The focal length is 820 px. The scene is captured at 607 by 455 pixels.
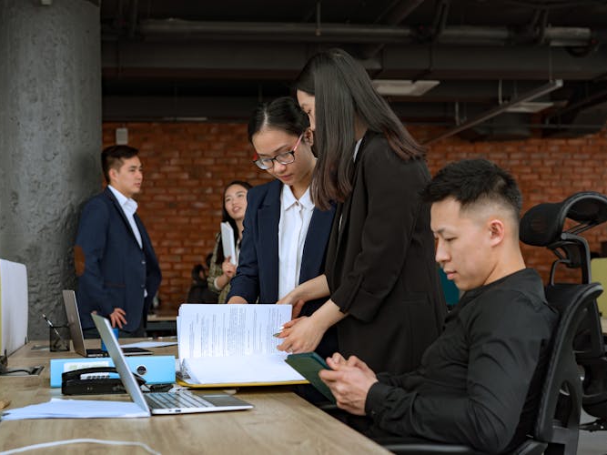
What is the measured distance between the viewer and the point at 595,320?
10.9 ft

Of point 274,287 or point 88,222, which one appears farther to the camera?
point 88,222

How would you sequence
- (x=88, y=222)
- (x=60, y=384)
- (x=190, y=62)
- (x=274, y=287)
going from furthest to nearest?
1. (x=190, y=62)
2. (x=88, y=222)
3. (x=274, y=287)
4. (x=60, y=384)

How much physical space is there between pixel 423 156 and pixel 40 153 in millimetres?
2676

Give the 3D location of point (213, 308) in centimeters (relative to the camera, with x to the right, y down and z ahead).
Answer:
(-23, 21, 210)

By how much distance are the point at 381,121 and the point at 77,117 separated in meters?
2.62

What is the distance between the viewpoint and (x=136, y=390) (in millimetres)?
1614

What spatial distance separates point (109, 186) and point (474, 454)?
3258 millimetres

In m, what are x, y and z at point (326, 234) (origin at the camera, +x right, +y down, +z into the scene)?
(0.07, 0.02, 2.44)

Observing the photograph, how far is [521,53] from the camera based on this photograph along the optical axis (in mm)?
7854

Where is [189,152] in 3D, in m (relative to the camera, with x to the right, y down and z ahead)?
(-1.46, -0.97, 10.57)

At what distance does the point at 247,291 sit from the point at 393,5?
5.04 metres

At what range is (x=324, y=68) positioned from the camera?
2.14 m

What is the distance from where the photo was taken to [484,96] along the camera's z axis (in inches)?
377

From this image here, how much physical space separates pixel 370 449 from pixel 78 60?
3.54m

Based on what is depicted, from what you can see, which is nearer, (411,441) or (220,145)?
(411,441)

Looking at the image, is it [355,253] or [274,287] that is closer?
[355,253]

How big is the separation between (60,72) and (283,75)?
4234 mm

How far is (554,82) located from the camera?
23.5 feet

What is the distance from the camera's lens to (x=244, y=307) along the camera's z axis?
209 centimetres

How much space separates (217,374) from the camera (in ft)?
6.56

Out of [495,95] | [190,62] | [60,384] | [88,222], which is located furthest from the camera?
[495,95]

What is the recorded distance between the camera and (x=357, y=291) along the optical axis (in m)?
2.05
